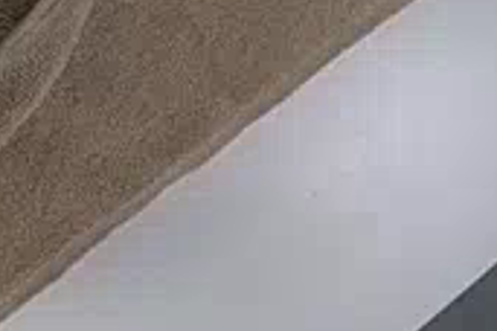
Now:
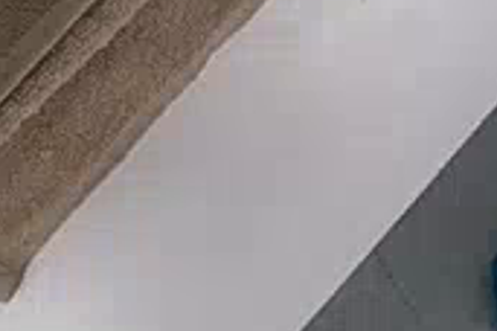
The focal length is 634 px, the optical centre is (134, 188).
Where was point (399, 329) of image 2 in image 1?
out of view
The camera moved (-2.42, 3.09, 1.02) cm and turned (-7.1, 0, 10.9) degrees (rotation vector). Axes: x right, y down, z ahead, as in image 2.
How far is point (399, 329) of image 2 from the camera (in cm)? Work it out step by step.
In image 1: out of view, so can't triangulate
Depth by eye: about 167.4 cm
